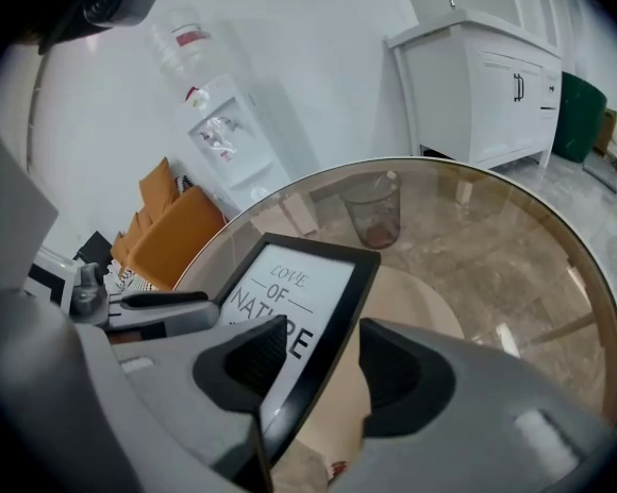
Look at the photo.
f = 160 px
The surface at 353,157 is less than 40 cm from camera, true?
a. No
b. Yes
a
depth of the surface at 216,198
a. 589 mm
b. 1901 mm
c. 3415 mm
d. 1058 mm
d
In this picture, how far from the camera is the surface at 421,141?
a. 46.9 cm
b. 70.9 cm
b
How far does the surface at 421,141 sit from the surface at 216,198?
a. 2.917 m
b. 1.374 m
b
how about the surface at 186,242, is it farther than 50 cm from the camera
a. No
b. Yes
b
